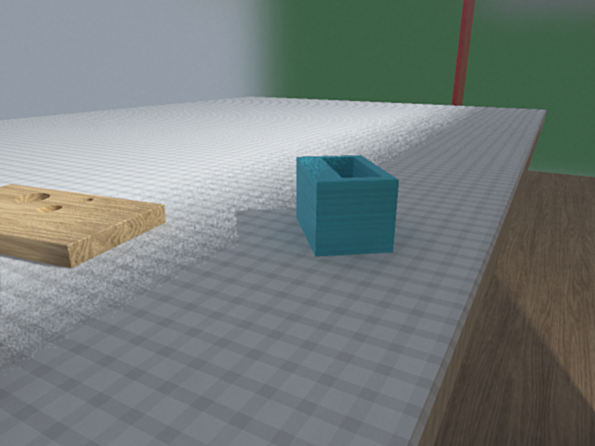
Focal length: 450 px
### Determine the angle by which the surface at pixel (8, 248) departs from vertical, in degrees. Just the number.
0

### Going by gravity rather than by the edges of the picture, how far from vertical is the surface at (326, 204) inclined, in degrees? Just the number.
0

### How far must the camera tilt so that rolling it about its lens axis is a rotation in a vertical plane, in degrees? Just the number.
19

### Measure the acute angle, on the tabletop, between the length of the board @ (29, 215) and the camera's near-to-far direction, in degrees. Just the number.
69

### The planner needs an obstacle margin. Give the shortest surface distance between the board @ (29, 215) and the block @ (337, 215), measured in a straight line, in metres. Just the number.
0.081

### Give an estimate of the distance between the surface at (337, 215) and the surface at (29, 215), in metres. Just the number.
0.173

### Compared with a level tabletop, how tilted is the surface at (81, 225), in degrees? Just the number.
0

